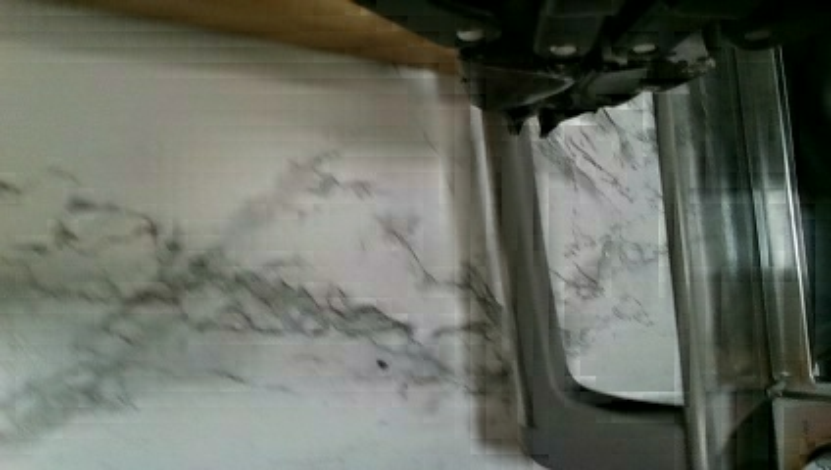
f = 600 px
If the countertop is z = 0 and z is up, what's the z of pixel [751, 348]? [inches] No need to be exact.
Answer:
1 inch
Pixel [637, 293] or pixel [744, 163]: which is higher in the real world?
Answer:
pixel [744, 163]
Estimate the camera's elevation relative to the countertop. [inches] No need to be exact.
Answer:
7 inches
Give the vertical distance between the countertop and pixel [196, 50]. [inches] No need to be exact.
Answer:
0 inches
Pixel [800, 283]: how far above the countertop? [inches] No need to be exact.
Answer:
2 inches
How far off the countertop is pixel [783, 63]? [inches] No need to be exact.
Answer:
2 inches
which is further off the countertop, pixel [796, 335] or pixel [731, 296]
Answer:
pixel [796, 335]
